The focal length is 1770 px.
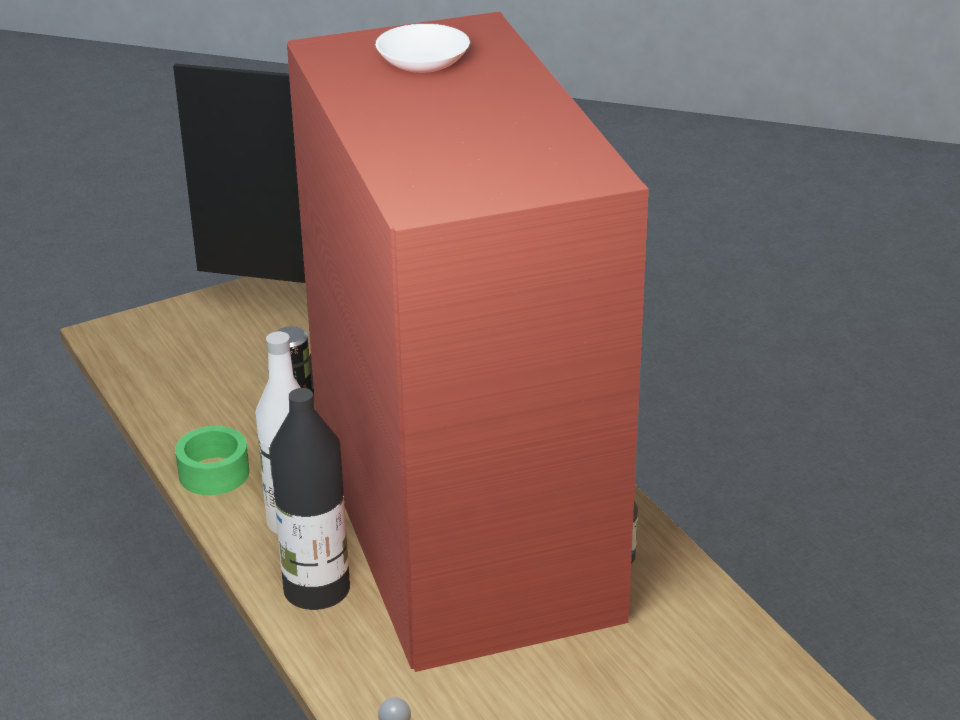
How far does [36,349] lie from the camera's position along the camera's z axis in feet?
14.431

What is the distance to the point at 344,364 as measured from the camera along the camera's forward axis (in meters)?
2.277

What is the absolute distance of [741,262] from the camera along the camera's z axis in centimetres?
470.6

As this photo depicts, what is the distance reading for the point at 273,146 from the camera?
257.6 centimetres

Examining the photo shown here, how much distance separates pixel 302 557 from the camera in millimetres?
2257

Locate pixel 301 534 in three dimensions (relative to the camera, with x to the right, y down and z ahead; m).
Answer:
(-0.225, 0.220, 2.236)

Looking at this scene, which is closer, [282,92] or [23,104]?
[282,92]

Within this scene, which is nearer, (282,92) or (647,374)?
(282,92)

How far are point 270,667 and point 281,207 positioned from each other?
117.2cm

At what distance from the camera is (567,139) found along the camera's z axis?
2.026 metres

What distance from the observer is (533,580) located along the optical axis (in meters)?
2.186

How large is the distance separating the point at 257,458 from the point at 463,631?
525 mm

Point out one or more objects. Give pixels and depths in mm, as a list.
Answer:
- bowl (422, 47): 2228 mm

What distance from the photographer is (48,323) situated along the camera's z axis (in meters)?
4.497

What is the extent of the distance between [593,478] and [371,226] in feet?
1.388

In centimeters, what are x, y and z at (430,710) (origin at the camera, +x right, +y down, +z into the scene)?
(-6.0, 42.6, 215.3)

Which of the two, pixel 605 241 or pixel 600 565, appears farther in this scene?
pixel 600 565

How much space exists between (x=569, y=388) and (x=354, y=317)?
0.290 metres
